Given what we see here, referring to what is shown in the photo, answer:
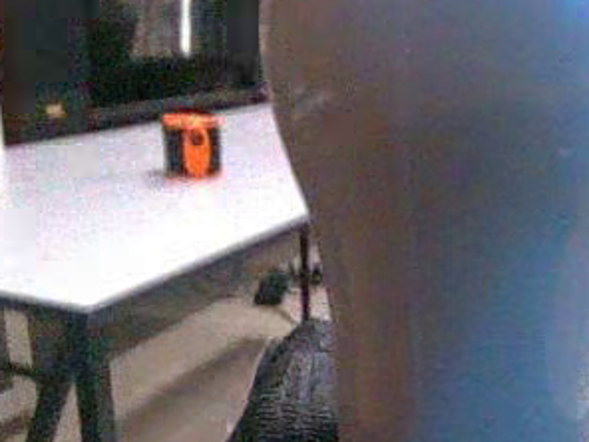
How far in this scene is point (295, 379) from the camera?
2.93 inches

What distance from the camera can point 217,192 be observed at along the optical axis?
3.263 feet

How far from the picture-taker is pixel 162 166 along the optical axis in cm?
117.0

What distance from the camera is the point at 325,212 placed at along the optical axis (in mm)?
58

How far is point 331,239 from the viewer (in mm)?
57

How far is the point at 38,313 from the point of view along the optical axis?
0.627 meters
